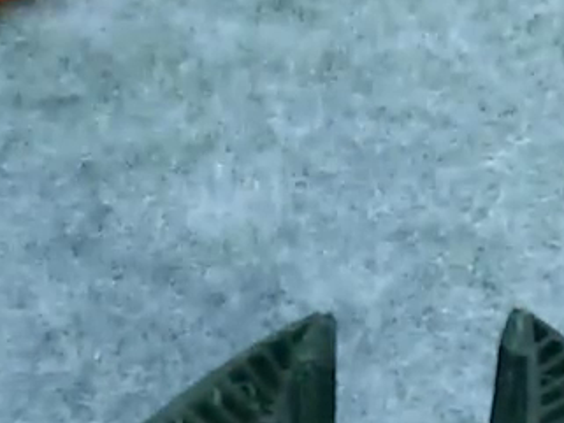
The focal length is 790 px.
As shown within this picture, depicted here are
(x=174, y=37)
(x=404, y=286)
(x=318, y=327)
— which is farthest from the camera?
(x=174, y=37)

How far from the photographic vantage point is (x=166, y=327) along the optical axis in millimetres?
153

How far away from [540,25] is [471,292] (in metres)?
0.056

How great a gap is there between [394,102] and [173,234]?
0.050 m

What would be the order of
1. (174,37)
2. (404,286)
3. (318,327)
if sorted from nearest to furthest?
(318,327), (404,286), (174,37)

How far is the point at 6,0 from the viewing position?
0.579 feet

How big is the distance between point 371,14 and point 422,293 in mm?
58

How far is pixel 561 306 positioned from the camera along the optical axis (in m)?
0.141

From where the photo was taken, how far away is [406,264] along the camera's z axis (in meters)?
0.148

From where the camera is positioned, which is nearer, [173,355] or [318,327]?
[318,327]

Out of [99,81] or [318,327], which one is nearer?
[318,327]

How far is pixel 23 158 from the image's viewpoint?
0.167 m

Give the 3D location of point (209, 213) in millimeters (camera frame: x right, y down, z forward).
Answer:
(-14, 0, 157)

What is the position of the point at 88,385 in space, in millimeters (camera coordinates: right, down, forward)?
(-35, 32, 153)

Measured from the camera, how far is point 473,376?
0.463 ft

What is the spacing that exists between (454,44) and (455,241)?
1.60 inches

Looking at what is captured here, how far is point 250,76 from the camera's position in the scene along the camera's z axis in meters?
0.162

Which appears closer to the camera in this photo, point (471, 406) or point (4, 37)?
point (471, 406)

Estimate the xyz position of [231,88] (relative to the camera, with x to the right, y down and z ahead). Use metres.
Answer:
(-0.010, -0.025, 0.163)

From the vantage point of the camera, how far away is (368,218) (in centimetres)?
15.1

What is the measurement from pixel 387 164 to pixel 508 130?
25mm

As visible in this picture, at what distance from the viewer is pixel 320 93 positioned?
0.159 metres

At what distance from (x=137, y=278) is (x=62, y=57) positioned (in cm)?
5.0
